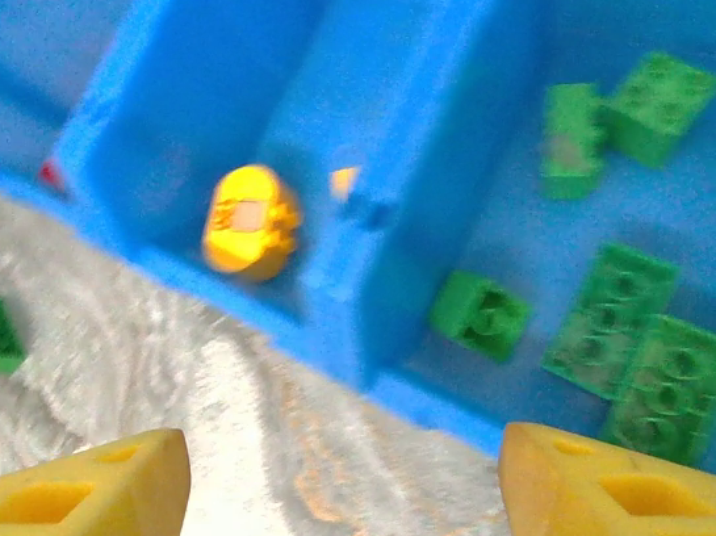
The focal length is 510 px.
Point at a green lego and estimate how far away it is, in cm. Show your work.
Location: (476, 314)
Edge pixels: (439, 294), (520, 335)
Apparent size = √((520 − 439)² + (335 − 294)²) = 91 px
Actual size ≈ 4.3 cm
Depth = focal length × actual size ÷ apparent size = 510 × 4.3 ÷ 91 = 24.1 cm
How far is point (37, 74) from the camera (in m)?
0.343
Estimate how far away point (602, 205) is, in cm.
25.7
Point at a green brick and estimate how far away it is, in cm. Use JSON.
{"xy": [677, 384], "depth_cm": 21.0}
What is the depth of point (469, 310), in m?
0.245
